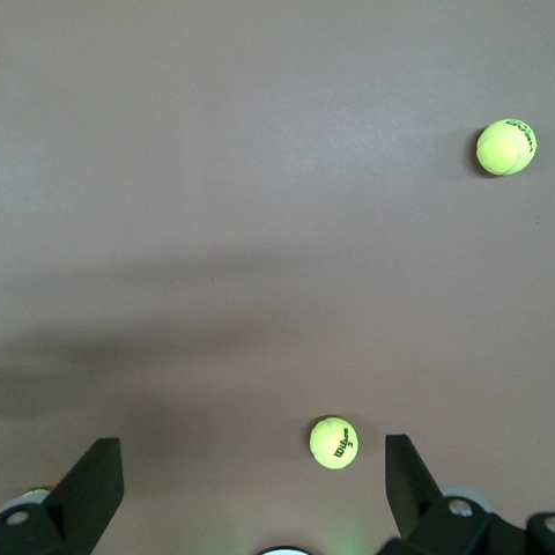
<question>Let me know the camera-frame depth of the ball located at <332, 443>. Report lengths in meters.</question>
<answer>0.612 m</answer>
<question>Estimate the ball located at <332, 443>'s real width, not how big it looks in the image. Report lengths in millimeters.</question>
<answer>69 mm</answer>
